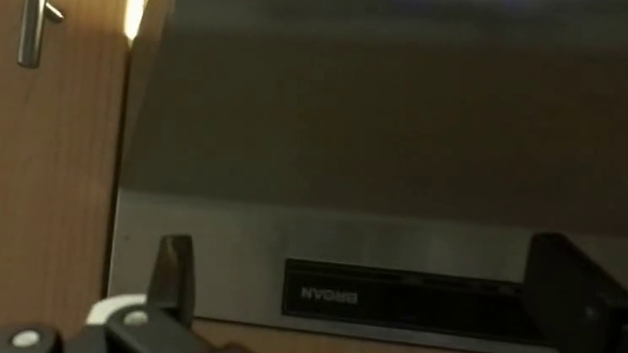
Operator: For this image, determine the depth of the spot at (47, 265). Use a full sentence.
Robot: The camera is separated from the spot at (47, 265) by 0.332 meters.
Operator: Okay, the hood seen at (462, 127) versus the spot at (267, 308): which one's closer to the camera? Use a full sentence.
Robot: When the hood seen at (462, 127) and the spot at (267, 308) are compared by distance to the camera, the closer is the hood seen at (462, 127).
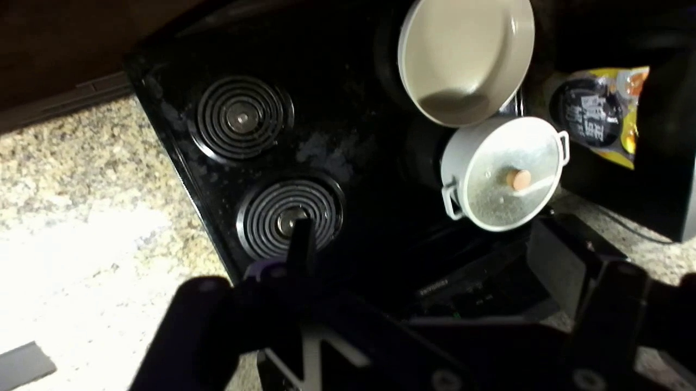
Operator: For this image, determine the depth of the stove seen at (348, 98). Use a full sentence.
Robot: The camera is separated from the stove seen at (348, 98) by 0.707 meters.
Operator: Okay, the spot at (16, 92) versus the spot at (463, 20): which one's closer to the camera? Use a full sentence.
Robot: When the spot at (16, 92) and the spot at (463, 20) are compared by distance to the camera, the closer is the spot at (463, 20).
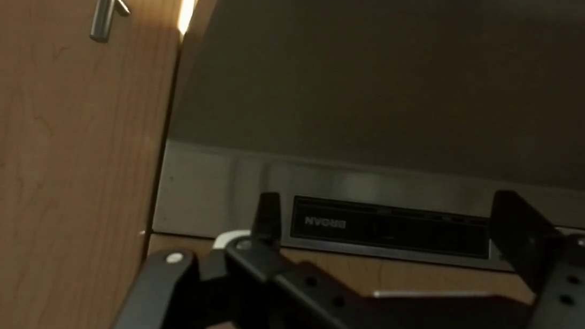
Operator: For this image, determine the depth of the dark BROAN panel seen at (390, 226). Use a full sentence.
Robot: The camera is separated from the dark BROAN panel seen at (390, 226) by 0.281 meters.
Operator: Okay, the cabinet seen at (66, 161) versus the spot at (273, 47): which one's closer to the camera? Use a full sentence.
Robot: When the cabinet seen at (66, 161) and the spot at (273, 47) are compared by distance to the camera, the closer is the spot at (273, 47).
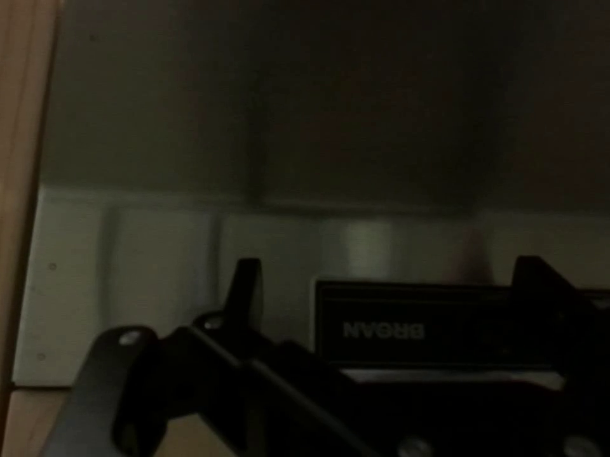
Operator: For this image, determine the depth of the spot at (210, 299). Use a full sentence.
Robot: The camera is separated from the spot at (210, 299) by 0.159 meters.
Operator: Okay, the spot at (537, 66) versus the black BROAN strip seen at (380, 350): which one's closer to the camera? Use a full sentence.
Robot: When the spot at (537, 66) and the black BROAN strip seen at (380, 350) are compared by distance to the camera, the closer is the spot at (537, 66).
